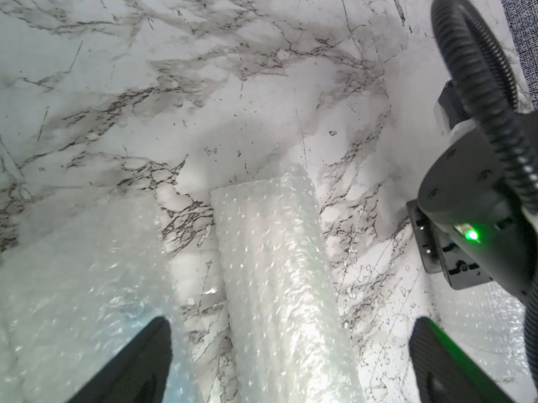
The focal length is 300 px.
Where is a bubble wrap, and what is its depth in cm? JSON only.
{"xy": [295, 363], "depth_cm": 16.4}
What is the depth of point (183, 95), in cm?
22.6
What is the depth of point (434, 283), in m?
0.318
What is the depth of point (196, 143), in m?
0.225
